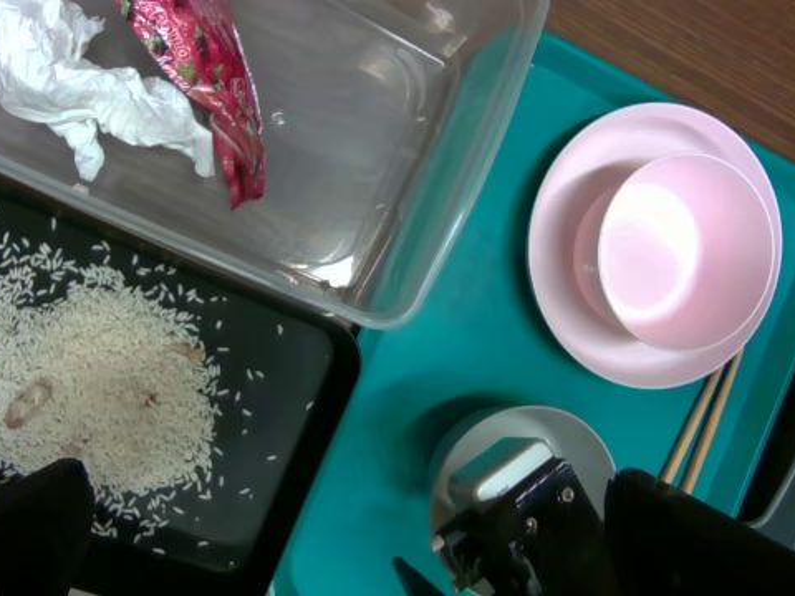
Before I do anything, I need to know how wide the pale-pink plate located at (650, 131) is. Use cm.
It measures about 15.2 centimeters.
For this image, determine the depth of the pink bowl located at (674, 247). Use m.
About 0.365 meters from the camera.
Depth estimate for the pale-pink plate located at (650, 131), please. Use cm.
Somewhere near 35.1 centimeters.
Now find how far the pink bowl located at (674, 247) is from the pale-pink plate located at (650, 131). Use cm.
Straight line: 8.0 centimeters.
